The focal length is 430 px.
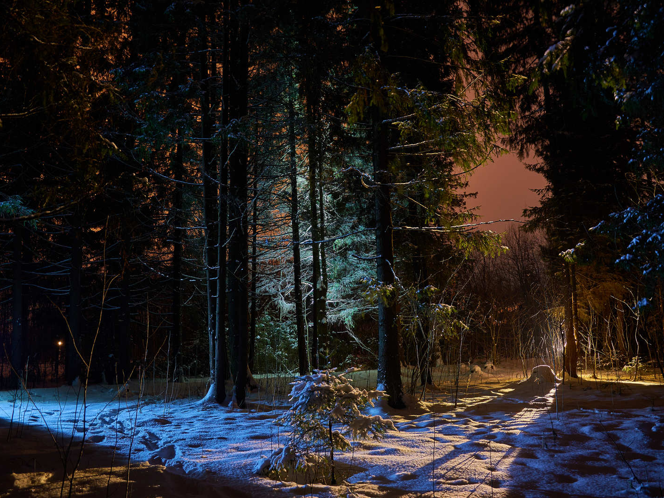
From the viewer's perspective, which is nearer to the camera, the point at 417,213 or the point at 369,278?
the point at 369,278

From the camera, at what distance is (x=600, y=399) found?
7.86 metres

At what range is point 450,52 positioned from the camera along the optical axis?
7655mm

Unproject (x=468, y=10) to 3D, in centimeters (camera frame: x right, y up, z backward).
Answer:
(269, 472, -843)

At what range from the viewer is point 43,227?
15.0m

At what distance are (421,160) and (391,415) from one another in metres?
6.50

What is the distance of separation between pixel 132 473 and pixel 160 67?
7206mm

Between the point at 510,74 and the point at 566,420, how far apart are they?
5760 mm

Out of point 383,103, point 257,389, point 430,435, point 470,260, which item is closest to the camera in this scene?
point 430,435

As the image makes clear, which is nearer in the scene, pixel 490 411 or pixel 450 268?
pixel 490 411

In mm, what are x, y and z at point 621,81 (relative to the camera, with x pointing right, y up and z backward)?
(2797, 1623, -4127)

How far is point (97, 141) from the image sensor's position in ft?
16.7

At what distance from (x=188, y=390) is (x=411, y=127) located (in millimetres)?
8883

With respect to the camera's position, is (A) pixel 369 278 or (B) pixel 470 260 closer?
(A) pixel 369 278

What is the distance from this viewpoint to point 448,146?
7.28m

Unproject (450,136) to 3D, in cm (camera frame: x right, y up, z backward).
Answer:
(202, 193, -730)

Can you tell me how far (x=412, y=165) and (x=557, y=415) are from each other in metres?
6.05

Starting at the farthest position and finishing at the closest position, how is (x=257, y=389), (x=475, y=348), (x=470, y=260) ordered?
1. (x=475, y=348)
2. (x=470, y=260)
3. (x=257, y=389)

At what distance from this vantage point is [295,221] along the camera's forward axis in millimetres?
11712

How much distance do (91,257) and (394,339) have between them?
1353 cm

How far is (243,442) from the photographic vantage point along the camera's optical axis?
5.52 meters

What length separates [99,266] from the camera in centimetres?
1610

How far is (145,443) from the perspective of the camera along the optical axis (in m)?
5.41
